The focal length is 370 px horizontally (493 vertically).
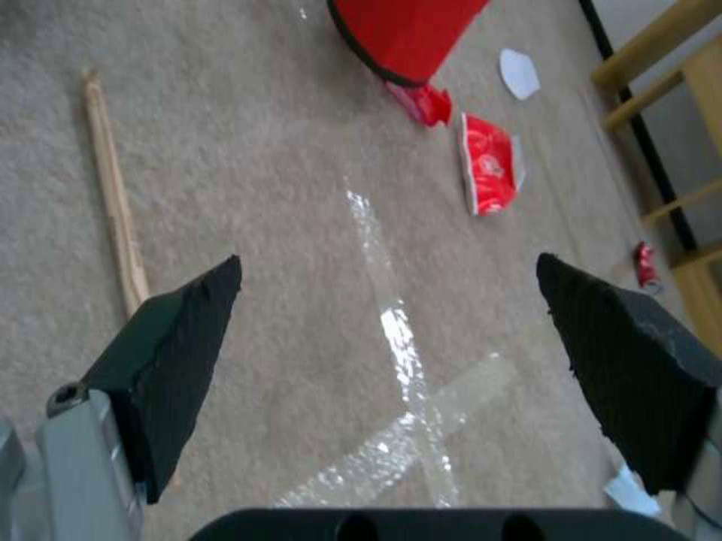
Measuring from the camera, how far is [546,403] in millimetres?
610

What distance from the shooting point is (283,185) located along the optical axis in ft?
1.35

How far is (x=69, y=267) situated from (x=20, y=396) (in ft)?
0.23

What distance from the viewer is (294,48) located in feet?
1.60

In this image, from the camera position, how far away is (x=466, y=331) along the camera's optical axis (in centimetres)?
53.5

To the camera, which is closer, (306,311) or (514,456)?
(306,311)

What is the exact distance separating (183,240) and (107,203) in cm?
6.0

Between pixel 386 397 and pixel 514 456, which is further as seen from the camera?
pixel 514 456

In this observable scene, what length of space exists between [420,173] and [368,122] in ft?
0.34

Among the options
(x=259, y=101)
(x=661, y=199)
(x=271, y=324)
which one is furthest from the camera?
(x=661, y=199)

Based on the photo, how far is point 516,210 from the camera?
2.478 feet

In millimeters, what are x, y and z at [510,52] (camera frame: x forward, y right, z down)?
(999, 407, -450)

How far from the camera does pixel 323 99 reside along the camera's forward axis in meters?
0.49

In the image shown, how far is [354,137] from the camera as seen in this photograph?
0.51 metres

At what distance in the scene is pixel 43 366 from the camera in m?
0.24

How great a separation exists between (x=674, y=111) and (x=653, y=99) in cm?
49.3

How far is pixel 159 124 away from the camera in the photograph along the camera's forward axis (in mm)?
343

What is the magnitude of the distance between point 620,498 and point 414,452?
472 millimetres

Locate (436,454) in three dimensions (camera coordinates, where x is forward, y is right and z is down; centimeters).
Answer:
(43.1, 8.8, 16.2)

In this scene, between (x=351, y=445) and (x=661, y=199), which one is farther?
(x=661, y=199)

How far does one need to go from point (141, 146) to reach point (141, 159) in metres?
0.01

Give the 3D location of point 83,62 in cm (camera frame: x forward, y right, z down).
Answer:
(31.6, -24.0, -13.6)

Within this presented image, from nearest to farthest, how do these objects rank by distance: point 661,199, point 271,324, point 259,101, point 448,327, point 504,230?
point 271,324 → point 259,101 → point 448,327 → point 504,230 → point 661,199
